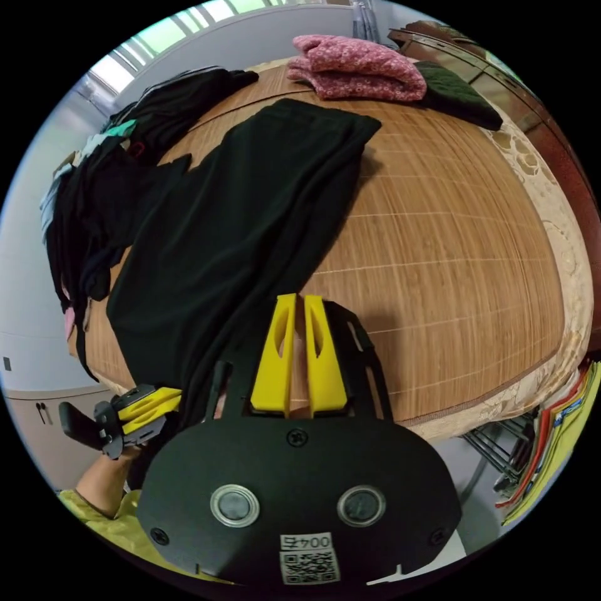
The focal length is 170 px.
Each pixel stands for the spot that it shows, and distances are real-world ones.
<question>How much distance lies between the point at <436, 205> and the point at <419, 425>, point to point? Roughly is fine.</question>
<answer>roughly 283 mm</answer>
<question>Is distance camera to the point at <436, 205> smaller than 380 mm?</question>
<answer>yes</answer>
<question>Say whether the point at <434, 291> is located less than 70 mm from the camera that shot this.</question>
<answer>no</answer>
<question>Could you estimate how far the point at <434, 224> is from the camera? Roughly is fine.</question>
<answer>roughly 172 mm</answer>
<question>So how far away from us is the point at <345, 283> in this picture? Roughly is fine.</question>
<answer>roughly 187 mm</answer>
